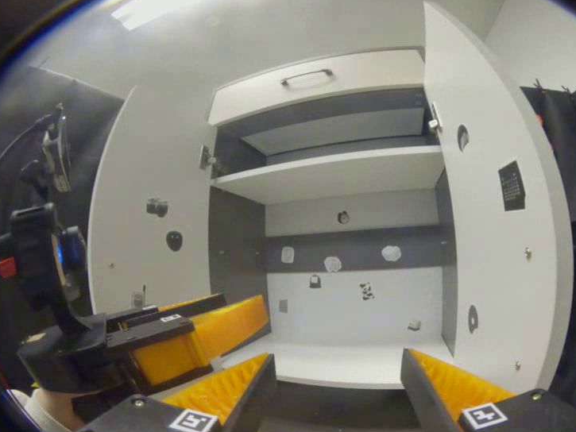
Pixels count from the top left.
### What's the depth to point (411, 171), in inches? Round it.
I'd estimate 18 inches.

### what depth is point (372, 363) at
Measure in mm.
Point (372, 363) sits about 456 millimetres away.

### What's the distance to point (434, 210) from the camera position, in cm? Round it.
Close to 56 centimetres.

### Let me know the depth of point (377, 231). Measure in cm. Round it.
Around 62 centimetres.

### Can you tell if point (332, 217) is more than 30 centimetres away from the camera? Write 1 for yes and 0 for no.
1

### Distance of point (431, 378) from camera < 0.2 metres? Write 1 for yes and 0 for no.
1

